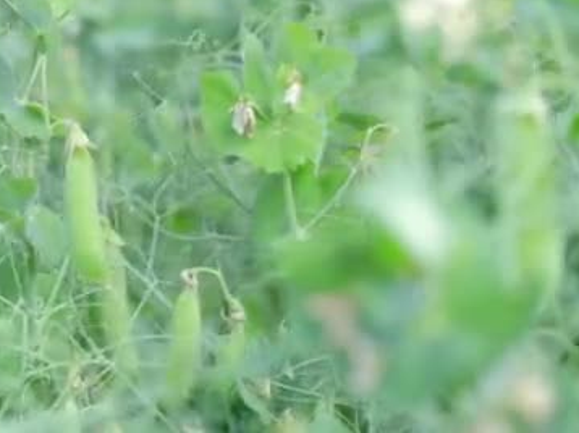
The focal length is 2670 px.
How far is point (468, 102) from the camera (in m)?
1.344
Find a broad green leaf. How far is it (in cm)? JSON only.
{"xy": [343, 256], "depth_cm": 82.6}
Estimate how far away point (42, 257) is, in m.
1.217
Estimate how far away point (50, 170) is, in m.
1.393
